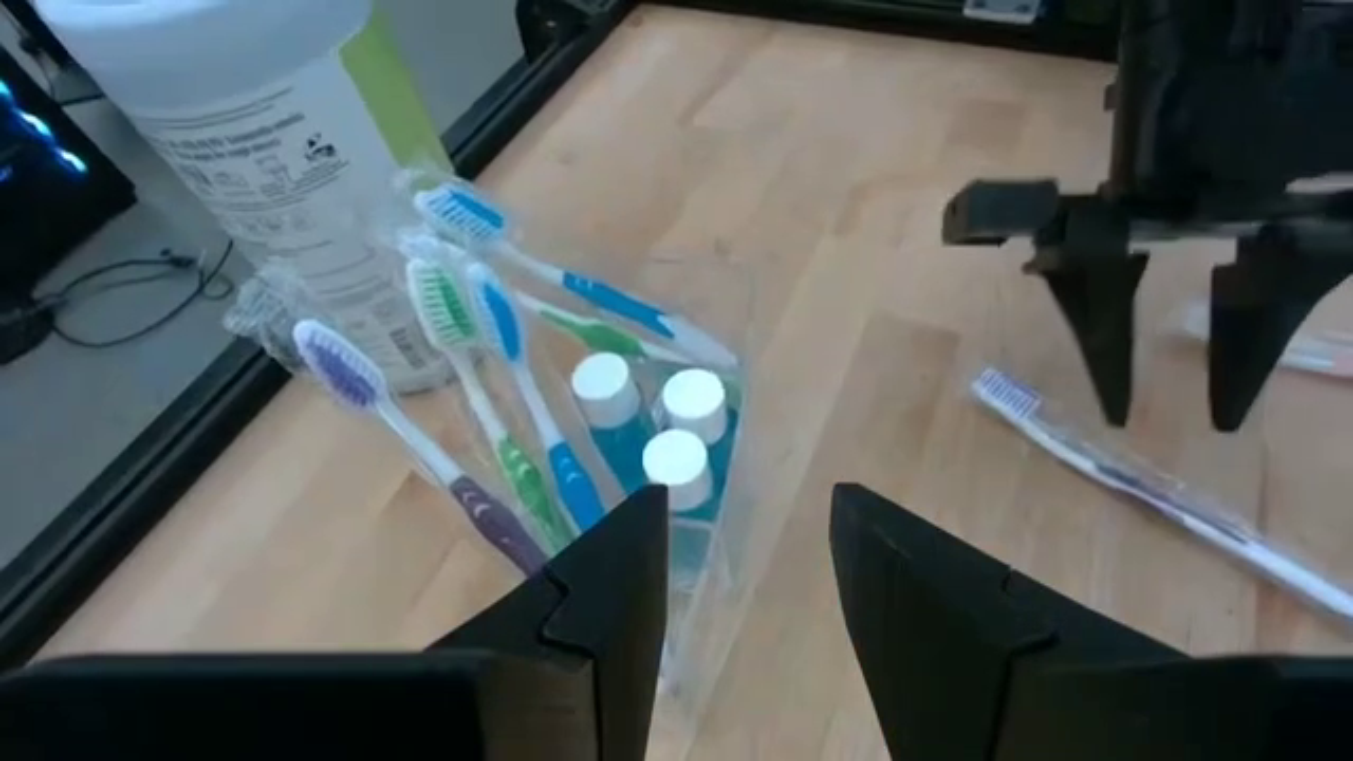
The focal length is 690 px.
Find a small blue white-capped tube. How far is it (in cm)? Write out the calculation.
Pixel: (673, 453)
Endpoints: (669, 432), (701, 570)
Size in the image = √((701 − 669)² + (570 − 432)²) = 142 px
True size ≈ 5.2 cm
Depth = focal length × true size ÷ size in the image = 690 × 5.2 ÷ 142 = 25.3 cm
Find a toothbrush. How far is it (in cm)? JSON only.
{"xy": [345, 370], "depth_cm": 19.8}
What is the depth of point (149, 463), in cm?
35.6
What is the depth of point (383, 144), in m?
0.28
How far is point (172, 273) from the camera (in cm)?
178.6
